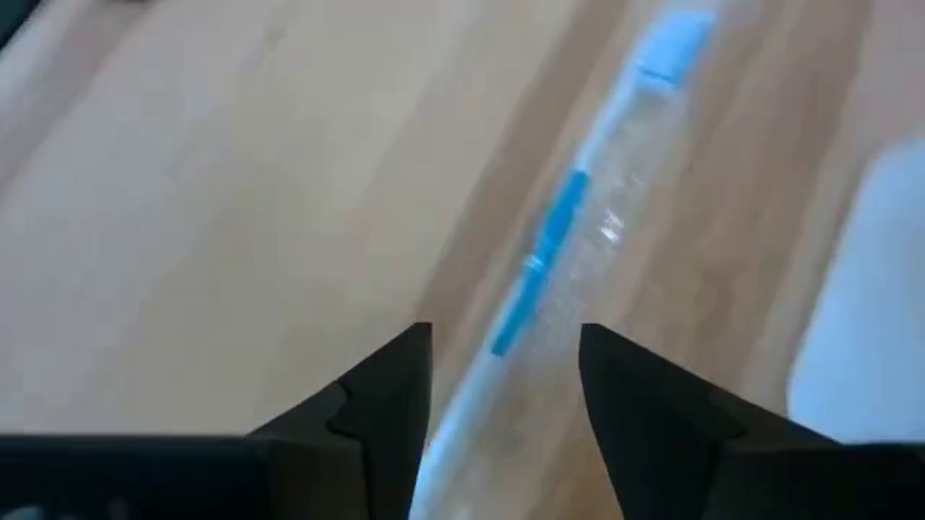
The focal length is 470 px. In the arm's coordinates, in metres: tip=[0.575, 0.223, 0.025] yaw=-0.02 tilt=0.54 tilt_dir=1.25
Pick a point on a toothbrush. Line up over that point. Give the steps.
Toothbrush: pixel (662, 58)
Going straight down, the gripper lands at: (481, 339)
Offset right in the picture ≈ 0.060 m
Offset up in the picture ≈ 0.092 m
Picture right, in the arm's axes = (cos(yaw), sin(yaw)) = (cos(-0.02), sin(-0.02)) = (1.000, -0.020)
Picture up, in the arm's axes = (-sin(yaw), cos(yaw)) = (0.020, 1.000)
Move = offset right × picture right + offset up × picture up = 0.060 × (1.000, -0.020) + 0.092 × (0.020, 1.000) = (0.062, 0.091) m
Goal = tip + move = (0.575, 0.223) + (0.062, 0.091) = (0.637, 0.314) m
Distance to move = √(0.062² + 0.091²) = 0.110 m
Lined up before the move (within 0.02 m)? 0.110 ≥ 0.02, so no
